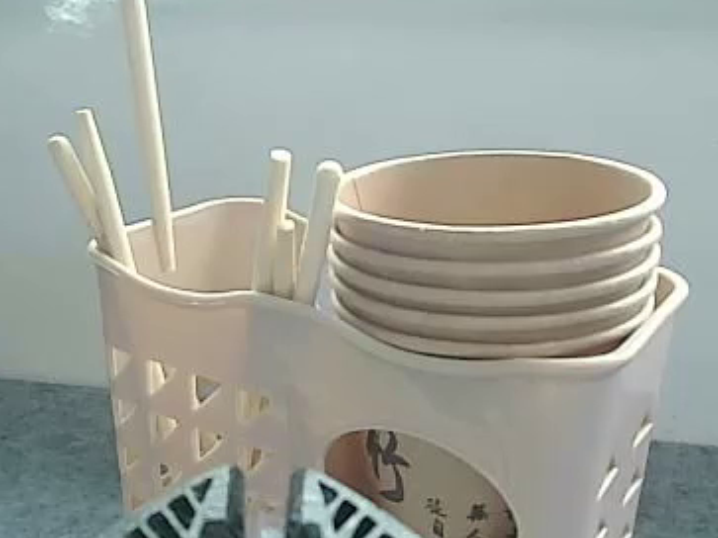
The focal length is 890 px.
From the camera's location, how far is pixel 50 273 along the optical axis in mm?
509

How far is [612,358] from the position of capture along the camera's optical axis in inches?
7.09

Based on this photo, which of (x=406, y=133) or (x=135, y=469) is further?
(x=406, y=133)

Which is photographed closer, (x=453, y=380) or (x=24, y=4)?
(x=453, y=380)

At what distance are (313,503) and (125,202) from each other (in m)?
0.392

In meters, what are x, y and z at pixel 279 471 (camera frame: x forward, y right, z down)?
(0.223, -0.020, 0.051)

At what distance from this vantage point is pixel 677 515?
412mm

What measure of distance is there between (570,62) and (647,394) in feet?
0.850

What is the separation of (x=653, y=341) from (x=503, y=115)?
263 mm

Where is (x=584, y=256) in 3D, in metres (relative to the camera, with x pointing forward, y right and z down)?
(0.176, 0.043, -0.002)

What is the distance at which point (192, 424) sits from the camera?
0.768 feet

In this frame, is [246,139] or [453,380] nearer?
[453,380]

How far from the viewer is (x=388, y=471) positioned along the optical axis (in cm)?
21.2

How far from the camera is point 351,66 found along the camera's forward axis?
1.465ft

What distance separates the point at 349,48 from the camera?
1.456ft

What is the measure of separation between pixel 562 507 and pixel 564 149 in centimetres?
28.2

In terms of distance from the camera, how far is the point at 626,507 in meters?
0.217
